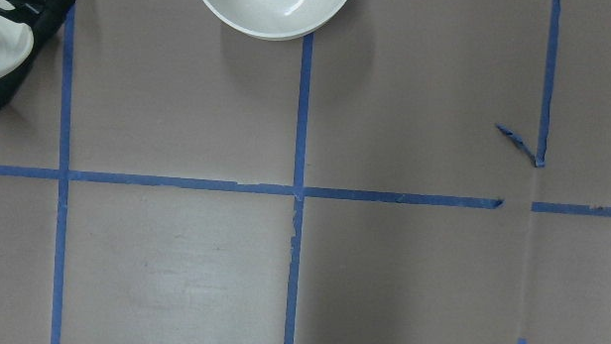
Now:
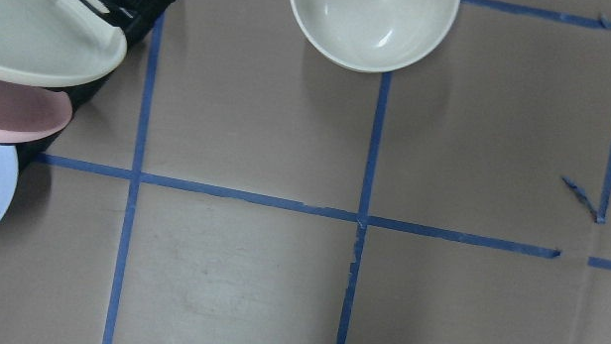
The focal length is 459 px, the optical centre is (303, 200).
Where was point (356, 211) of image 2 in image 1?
[291, 184]
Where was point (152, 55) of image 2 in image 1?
[66, 48]
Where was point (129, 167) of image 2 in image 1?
[56, 166]
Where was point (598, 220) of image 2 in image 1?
[537, 164]
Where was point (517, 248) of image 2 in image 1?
[458, 202]
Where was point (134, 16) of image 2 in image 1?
[40, 10]
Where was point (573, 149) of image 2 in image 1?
[503, 95]
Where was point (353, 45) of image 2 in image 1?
[268, 15]
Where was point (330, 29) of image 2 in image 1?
[242, 1]
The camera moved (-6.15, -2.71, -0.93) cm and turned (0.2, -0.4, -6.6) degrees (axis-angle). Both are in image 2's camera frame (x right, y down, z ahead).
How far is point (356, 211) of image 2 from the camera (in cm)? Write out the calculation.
Match in image 1: (291, 184)
Lens distortion: small
Without the rotation = (291, 184) rotated by (-0.2, 0.4, 6.6) degrees = (296, 185)
Shift in x = 296 - 356 = -60 px
Pixels from centre = 296 - 303 = -7 px
Depth = (focal length * move right - pixels from centre * move ahead) / shift = (459 * (-6.15) - (-7) * (-0.93)) / (-60) = (-2822.85 - 6.51) / (-60) = -2829.36 / (-60) = 47.2 cm
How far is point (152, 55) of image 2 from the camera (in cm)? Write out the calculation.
Match in image 1: (66, 48)
Lens distortion: small
Without the rotation = (66, 48) rotated by (-0.2, 0.4, 6.6) degrees = (89, 24)
Shift in x = 89 - 152 = -63 px
Pixels from centre = 89 - 303 = -214 px
Depth = (focal length * move right - pixels from centre * move ahead) / shift = (459 * (-6.15) - (-214) * (-0.93)) / (-63) = (-2822.85 - 199.02) / (-63) = -3021.87 / (-63) = 48.0 cm
